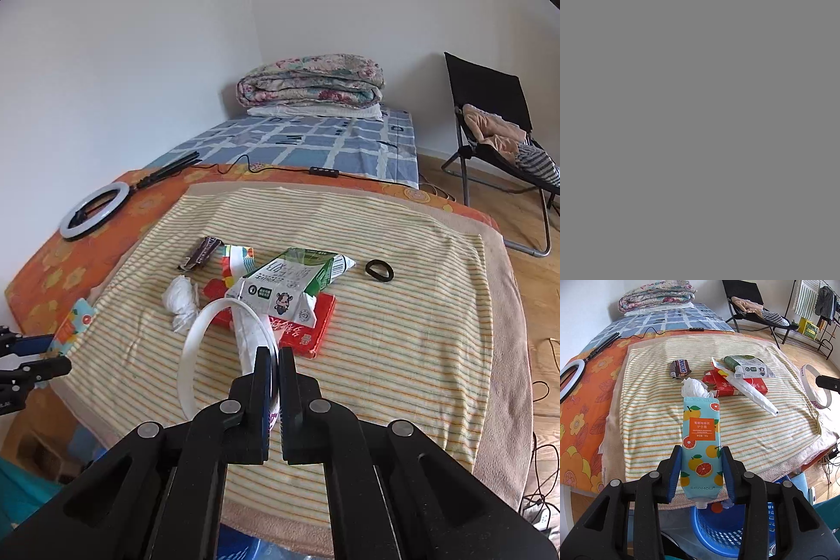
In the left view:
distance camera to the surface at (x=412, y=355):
10.2 in
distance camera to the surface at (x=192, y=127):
42.6 in
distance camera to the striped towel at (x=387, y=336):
10.9 in
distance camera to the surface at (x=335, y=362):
10.3 in
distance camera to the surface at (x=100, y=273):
16.7 in
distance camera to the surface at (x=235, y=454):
2.5 in
